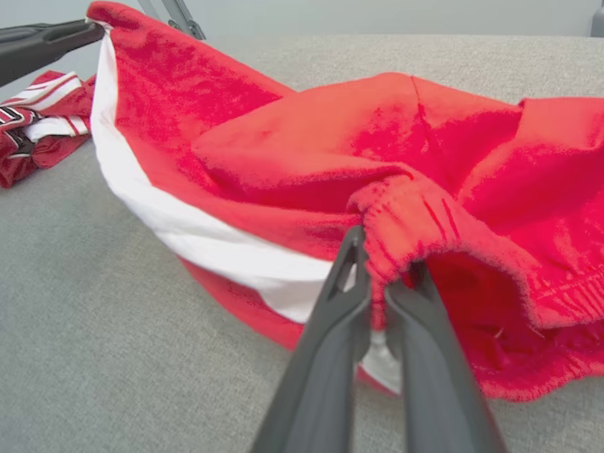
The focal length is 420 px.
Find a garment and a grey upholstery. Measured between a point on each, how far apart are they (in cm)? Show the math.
Garment: pixel (20, 135), depth ≈ 42.4 cm
Grey upholstery: pixel (103, 379), depth ≈ 25.1 cm
Offset across the image ≈ 26.5 cm
Depth offset = 42.4 - 25.1 = 17.3 cm
Total distance = sqrt(offset across the image^2 + depth offset^2) = sqrt(26.5^2 + 17.3^2) = 31.6 cm
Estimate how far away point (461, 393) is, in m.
0.062
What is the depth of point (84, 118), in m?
0.448
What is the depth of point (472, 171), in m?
0.181
